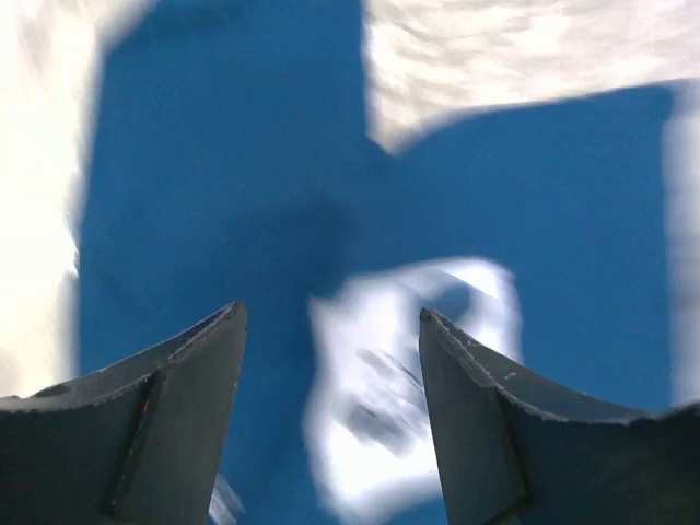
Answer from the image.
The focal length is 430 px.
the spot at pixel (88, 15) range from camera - 25.6 centimeters.
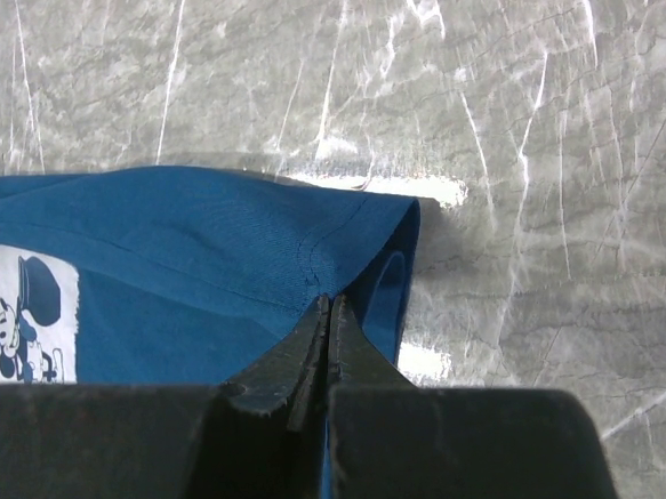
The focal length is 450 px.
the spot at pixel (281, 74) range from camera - 22.7 centimeters.
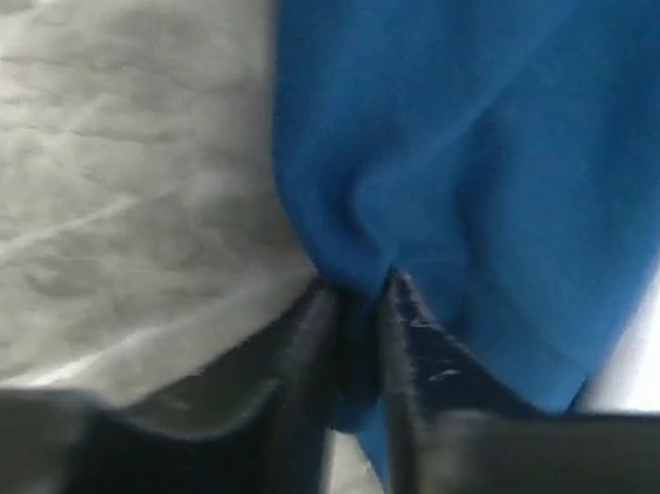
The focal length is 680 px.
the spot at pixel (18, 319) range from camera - 12.8 centimeters.
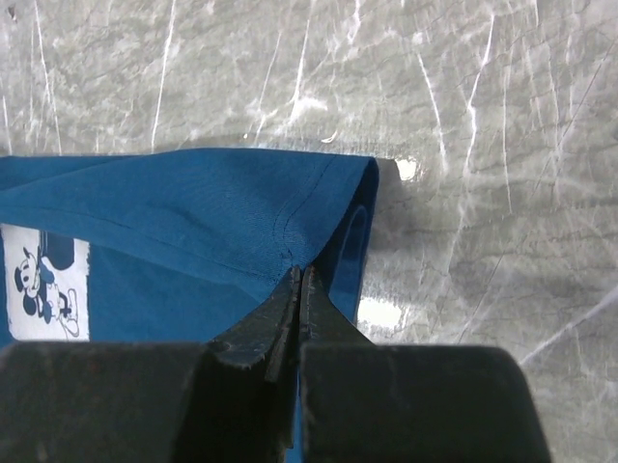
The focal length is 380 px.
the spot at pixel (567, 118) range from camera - 14.8 centimeters.
